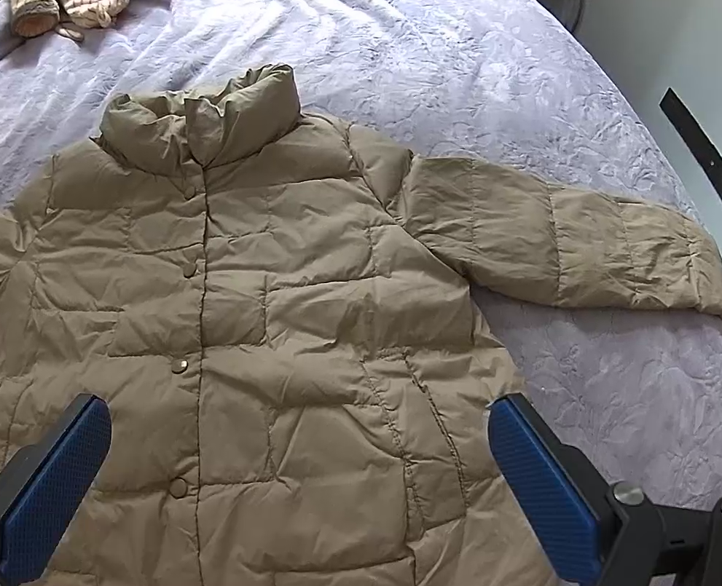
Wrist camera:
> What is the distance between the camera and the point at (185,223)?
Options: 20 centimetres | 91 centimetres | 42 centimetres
42 centimetres
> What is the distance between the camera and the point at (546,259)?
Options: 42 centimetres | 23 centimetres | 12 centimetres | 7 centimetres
42 centimetres
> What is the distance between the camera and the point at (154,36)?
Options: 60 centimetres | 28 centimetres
60 centimetres
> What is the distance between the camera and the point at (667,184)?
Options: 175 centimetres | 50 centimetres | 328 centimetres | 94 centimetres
50 centimetres
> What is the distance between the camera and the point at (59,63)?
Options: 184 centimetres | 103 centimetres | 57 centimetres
57 centimetres
